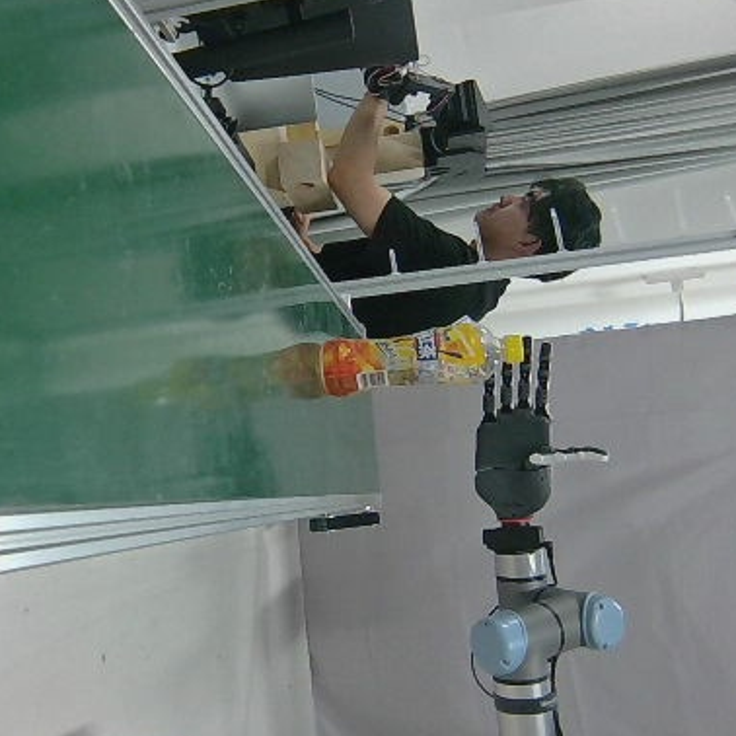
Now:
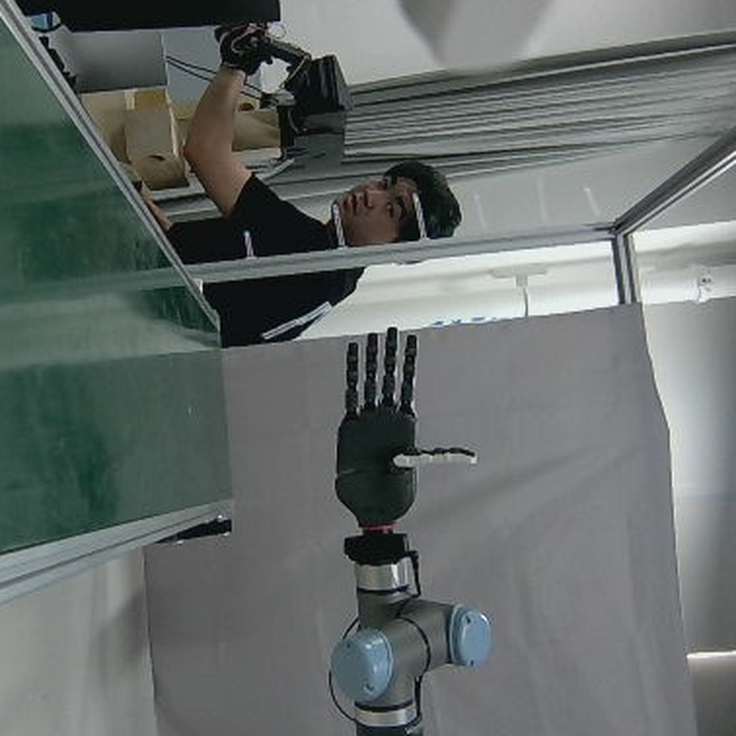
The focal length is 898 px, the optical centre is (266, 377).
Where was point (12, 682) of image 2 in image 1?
[193, 639]
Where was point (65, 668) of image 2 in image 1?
[234, 636]
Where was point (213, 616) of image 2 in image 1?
[363, 604]
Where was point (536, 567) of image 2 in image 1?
[678, 566]
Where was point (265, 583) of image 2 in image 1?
[412, 575]
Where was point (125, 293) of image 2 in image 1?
[278, 308]
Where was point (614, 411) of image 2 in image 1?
out of view
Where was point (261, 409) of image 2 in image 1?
[407, 414]
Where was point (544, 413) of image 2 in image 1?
[684, 416]
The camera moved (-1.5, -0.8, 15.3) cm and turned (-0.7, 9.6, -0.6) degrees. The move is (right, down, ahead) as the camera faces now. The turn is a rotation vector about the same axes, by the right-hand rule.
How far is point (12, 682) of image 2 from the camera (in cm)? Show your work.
Match in image 1: (193, 639)
Lens distortion: small
With the camera's turn undone = (193, 639) rotated by (0.7, -9.6, 0.6) degrees = (36, 633)
Parallax in y = 633 − 682 = -49 px
Pixels from centre = 633 − 377 = 256 px
Depth = (focal length × move down − pixels from centre × move ahead) ÷ parallax = (898 × (-0.8) − 256 × 15.3) ÷ (-49) = (-718.4 − 3916.8) ÷ (-49) = -4635.2 ÷ (-49) = 94.6 cm
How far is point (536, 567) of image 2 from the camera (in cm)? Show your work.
Match in image 1: (678, 566)
Lens distortion: small
With the camera's turn undone = (678, 566) rotated by (0.7, -9.6, 0.6) degrees = (505, 547)
Parallax in x = 505 − 536 = -31 px
Pixels from centre = 505 − 266 = 239 px
Depth = (focal length × move right − pixels from centre × move ahead) ÷ parallax = (898 × (-1.5) − 239 × 15.3) ÷ (-31) = (-1347 − 3656.7) ÷ (-31) = -5003.7 ÷ (-31) = 161.4 cm
